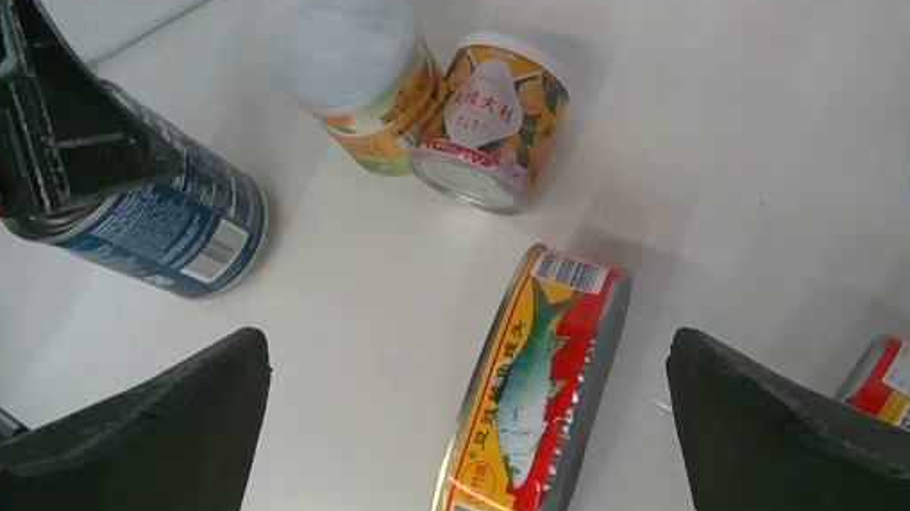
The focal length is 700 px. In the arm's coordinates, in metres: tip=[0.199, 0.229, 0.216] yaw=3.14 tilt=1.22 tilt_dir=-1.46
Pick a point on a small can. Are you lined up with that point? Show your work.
Small can: pixel (512, 467)
Going straight down, the gripper lands at: (570, 408)
Gap right in the picture: about -0.024 m
Gap up in the picture: about -0.023 m
Picture right, in the arm's axes = (cos(yaw), sin(yaw)) = (cos(3.14), sin(3.14)) = (-1.000, 0.002)
Picture up, in the arm's axes = (-sin(yaw), cos(yaw)) = (-0.002, -1.000)
Move = gap right * picture right + gap up * picture up = -0.024 * (-1.000, 0.002) + (-0.023) * (-0.002, -1.000) = (0.024, 0.023) m
New position = tip + move = (0.199, 0.229) + (0.024, 0.023) = (0.223, 0.252) m
Length of the move = sqrt(0.024^2 + 0.023^2) = 0.033 m
Lined up (within 0.02 m)? 0.033 >= 0.02, so no
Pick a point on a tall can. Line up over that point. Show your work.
Tall can: pixel (356, 61)
Going straight down, the gripper lands at: (570, 408)
Gap right in the picture: about -0.094 m
Gap up in the picture: about 0.168 m
Picture right, in the arm's axes = (cos(yaw), sin(yaw)) = (cos(3.14), sin(3.14)) = (-1.000, 0.002)
Picture up, in the arm's axes = (-sin(yaw), cos(yaw)) = (-0.002, -1.000)
Move = gap right * picture right + gap up * picture up = -0.094 * (-1.000, 0.002) + 0.168 * (-0.002, -1.000) = (0.094, -0.168) m
New position = tip + move = (0.199, 0.229) + (0.094, -0.168) = (0.293, 0.061) m
Length of the move = sqrt(0.094^2 + (-0.168)^2) = 0.193 m
Lined up before moving (within 0.02 m)? 0.193 >= 0.02, so no
